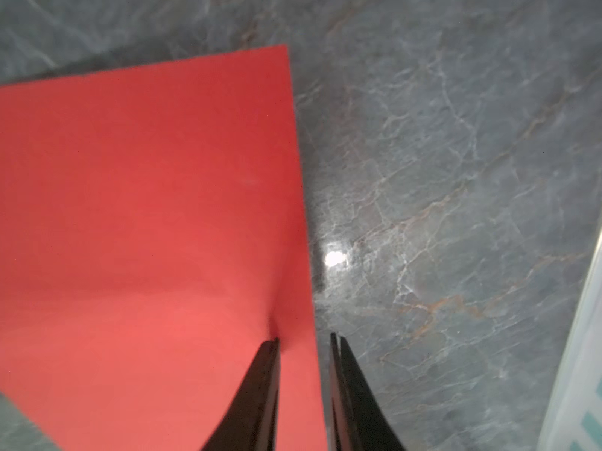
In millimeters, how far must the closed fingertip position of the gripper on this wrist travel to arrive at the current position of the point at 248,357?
37

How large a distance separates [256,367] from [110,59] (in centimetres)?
9.1

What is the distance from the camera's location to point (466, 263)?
11.3 cm

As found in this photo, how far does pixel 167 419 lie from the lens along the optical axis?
136 millimetres

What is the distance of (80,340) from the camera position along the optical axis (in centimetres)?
10.3

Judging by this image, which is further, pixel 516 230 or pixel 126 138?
pixel 516 230

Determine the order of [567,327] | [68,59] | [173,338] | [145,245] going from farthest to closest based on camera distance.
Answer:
[567,327], [173,338], [145,245], [68,59]

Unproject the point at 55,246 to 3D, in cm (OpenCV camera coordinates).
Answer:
(-8.1, 0.6, 8.4)

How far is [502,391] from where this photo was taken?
0.166m

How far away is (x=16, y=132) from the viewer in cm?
7.0

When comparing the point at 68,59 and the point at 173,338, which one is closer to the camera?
the point at 68,59

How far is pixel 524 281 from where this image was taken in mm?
122

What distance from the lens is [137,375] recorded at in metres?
0.117

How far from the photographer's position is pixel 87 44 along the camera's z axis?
0.211 feet

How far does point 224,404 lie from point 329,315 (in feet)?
0.247

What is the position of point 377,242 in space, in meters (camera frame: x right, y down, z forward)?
(0.031, 0.006, 0.102)

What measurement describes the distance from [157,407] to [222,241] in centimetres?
10.0

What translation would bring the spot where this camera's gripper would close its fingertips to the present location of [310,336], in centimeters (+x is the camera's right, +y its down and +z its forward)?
(0.4, 0.0, 2.2)

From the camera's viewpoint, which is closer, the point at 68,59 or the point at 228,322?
the point at 68,59

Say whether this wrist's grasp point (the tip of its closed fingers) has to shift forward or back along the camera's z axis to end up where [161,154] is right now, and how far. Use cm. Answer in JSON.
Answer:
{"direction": "back", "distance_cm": 2.1}

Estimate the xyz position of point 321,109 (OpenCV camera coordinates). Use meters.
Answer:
(0.006, -0.034, 0.077)

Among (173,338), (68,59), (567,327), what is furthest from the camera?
(567,327)

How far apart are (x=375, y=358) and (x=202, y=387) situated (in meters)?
0.090

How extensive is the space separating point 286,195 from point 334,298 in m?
0.053

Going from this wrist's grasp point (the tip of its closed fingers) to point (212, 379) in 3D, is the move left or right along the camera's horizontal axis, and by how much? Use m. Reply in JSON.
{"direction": "left", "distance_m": 0.044}

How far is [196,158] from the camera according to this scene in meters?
0.077

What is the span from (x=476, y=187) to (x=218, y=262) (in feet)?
0.332
